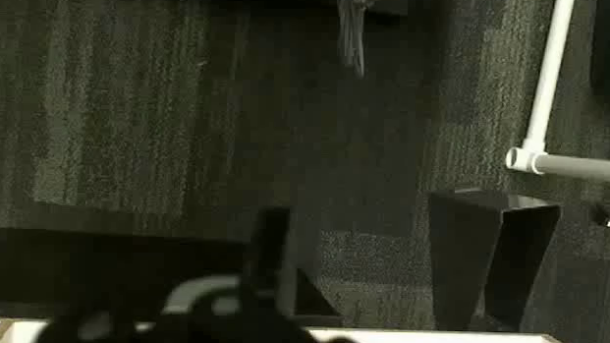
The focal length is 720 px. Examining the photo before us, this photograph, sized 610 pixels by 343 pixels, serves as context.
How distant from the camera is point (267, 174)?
126.8 cm

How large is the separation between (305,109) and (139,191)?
31.3cm

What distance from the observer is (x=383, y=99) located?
129.4 cm

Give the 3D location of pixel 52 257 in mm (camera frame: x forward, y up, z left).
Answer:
(996, -117, 338)

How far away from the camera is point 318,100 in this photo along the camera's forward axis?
4.178 ft

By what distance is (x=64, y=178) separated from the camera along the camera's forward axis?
3.975ft

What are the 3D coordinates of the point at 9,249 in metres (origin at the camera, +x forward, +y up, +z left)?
(1.030, -0.108, 0.408)

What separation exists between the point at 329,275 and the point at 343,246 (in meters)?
0.06

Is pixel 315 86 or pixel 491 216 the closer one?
pixel 491 216

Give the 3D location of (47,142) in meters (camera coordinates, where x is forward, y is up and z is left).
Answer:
(1.203, 0.047, 0.415)

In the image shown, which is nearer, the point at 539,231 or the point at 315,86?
the point at 539,231

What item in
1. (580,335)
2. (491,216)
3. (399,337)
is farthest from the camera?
(580,335)

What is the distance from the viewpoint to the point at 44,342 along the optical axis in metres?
0.11

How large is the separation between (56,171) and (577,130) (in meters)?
0.95

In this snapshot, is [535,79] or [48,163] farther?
[535,79]

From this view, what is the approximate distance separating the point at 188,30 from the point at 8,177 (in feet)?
1.23

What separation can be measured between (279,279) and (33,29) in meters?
1.17

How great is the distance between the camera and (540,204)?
105.2cm

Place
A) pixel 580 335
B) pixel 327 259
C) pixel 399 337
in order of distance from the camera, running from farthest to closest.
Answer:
pixel 580 335, pixel 327 259, pixel 399 337

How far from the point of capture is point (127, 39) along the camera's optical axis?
121.2 centimetres

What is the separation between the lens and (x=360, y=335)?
776 millimetres

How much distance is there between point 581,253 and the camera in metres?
1.40

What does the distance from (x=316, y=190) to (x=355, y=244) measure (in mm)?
123
